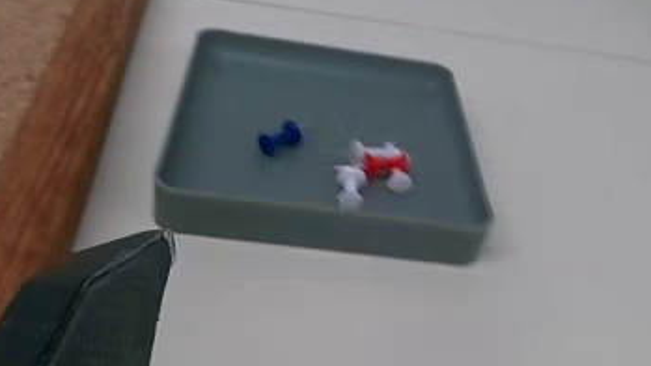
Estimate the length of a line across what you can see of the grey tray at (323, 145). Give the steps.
Real span ≈ 9.5 cm
Edges: (173, 128), (477, 163)
Apparent span = √((477 − 173)² + (163 − 128)²) = 306 px
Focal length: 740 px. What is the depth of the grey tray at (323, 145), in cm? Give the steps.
Depth = focal length × real span ÷ apparent span = 740 × 9.5 ÷ 306 = 23.0 cm
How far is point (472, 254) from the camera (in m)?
0.210
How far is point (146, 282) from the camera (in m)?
0.090
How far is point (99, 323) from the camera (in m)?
0.074
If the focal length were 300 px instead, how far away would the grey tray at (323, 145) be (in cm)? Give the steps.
Depth = focal length × real span ÷ apparent span = 300 × 9.5 ÷ 306 = 9.3 cm
